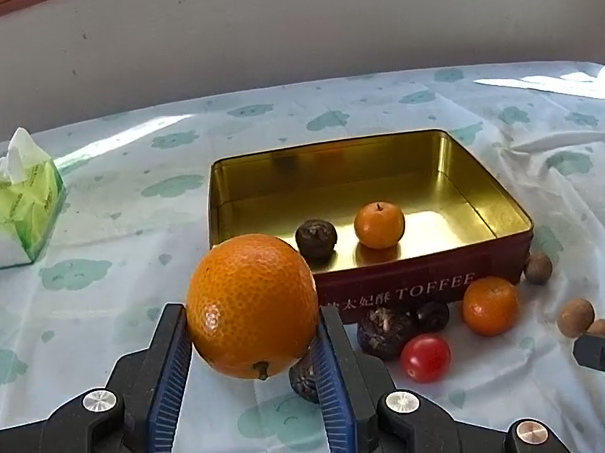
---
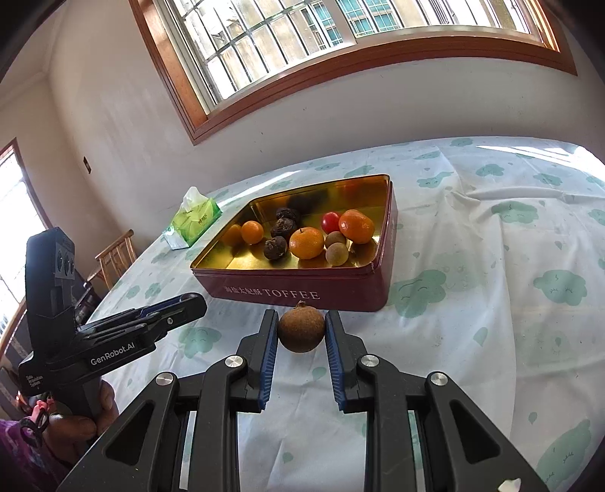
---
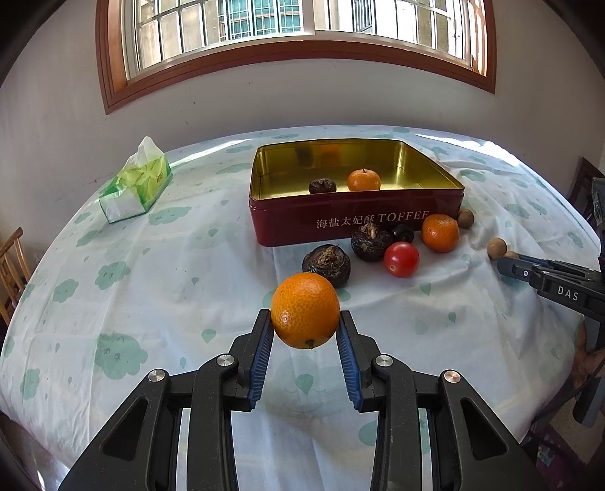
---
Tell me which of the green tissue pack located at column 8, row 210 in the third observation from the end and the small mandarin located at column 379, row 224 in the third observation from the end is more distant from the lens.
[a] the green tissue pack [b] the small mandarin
[a]
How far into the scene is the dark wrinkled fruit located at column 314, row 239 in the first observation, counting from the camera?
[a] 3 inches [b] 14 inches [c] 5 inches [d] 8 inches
[b]
